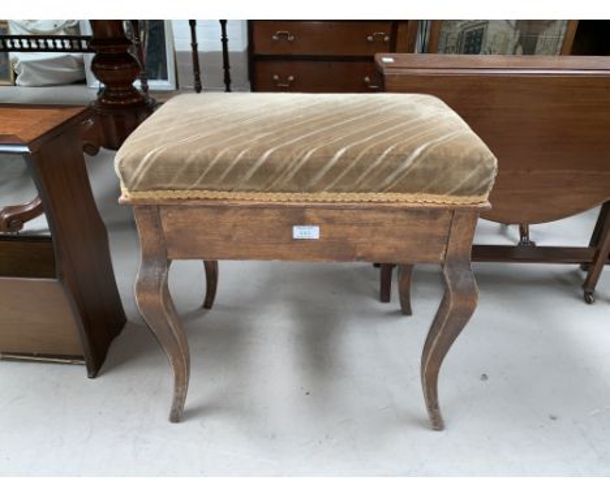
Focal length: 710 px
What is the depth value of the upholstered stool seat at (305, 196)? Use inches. 38.2in
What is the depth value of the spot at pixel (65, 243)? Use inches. 47.0in
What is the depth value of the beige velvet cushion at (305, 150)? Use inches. 37.5in
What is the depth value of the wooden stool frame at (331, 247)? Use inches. 39.7in
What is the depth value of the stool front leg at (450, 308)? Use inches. 41.2in
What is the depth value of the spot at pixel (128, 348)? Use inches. 54.1in
